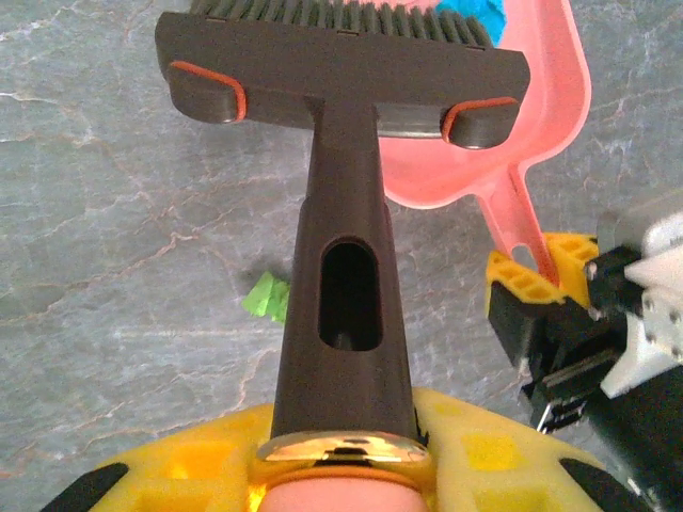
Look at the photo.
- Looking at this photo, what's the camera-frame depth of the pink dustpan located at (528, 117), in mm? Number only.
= 264
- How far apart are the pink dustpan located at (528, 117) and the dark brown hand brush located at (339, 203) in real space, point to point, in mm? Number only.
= 220
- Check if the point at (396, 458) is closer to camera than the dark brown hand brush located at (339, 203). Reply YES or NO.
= YES
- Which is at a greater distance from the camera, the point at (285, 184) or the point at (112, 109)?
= point at (285, 184)
